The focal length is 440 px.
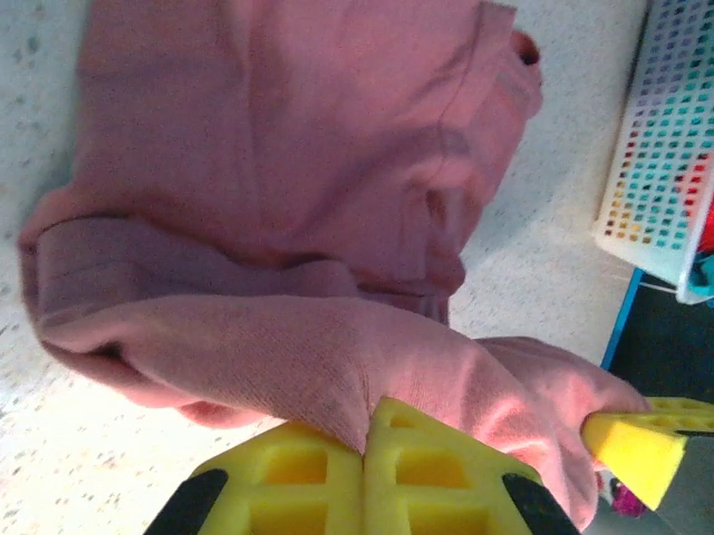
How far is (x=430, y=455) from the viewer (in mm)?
70

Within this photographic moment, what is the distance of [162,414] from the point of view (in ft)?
0.71

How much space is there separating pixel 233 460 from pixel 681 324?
29.88 inches

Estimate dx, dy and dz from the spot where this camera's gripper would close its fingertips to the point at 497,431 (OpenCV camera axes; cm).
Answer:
(3.9, 1.3, 3.0)

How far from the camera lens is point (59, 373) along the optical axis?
181 millimetres

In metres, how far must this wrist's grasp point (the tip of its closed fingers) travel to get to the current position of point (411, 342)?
0.02

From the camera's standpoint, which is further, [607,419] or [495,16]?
[495,16]

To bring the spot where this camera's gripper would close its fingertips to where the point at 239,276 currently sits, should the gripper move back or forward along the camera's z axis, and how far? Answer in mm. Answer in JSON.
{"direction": "forward", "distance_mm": 112}

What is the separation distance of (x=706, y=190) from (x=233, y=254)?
1.349ft

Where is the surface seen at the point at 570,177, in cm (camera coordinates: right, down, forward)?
(21.3, -8.9, 43.1)

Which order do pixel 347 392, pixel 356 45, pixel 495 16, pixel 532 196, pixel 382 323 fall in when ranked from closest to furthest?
1. pixel 347 392
2. pixel 382 323
3. pixel 356 45
4. pixel 495 16
5. pixel 532 196

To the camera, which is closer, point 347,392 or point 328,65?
point 347,392

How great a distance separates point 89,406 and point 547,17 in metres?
0.40

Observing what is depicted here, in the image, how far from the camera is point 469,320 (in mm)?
375

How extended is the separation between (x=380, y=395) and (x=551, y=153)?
14.77 inches

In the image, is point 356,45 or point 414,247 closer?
point 356,45

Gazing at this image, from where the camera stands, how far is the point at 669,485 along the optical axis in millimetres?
183

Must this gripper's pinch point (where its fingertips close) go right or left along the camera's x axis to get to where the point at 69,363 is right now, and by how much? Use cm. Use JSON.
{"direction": "left", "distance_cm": 10.0}

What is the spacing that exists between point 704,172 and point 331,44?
0.37m

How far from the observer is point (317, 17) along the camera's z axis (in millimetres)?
206

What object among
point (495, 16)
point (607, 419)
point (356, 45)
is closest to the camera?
point (607, 419)

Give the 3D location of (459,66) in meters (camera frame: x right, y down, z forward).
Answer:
(0.062, -0.122, 0.263)

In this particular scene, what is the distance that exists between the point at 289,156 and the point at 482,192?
0.15m

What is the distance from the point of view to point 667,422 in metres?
0.20

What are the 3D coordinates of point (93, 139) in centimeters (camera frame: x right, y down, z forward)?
(-9.9, -4.8, 16.1)

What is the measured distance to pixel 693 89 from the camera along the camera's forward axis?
39.7cm

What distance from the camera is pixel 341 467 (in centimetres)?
6.4
